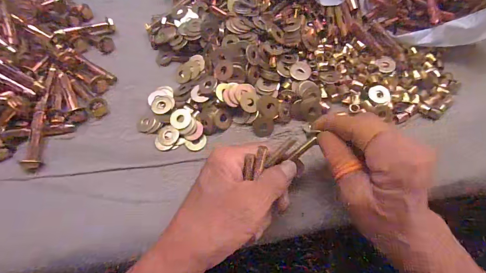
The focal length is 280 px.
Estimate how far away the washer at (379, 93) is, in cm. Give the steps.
Endpoints: (368, 95), (391, 95)
Physical span ≈ 2.4 cm
Span in the image = 391 - 368 = 23 px
Distance from the camera = focal length * physical span / span in the image = 280 * 2.4 / 23 = 29.2 cm
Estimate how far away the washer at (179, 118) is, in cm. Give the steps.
Endpoints: (169, 119), (192, 119)
Physical span ≈ 2.3 cm
Span in the image = 192 - 169 = 23 px
Distance from the camera = focal length * physical span / span in the image = 280 * 2.3 / 23 = 28.0 cm
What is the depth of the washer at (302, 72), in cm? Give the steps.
Endpoints: (289, 71), (311, 71)
Physical span ≈ 2.4 cm
Span in the image = 311 - 289 = 22 px
Distance from the camera = focal length * physical span / span in the image = 280 * 2.4 / 22 = 30.5 cm
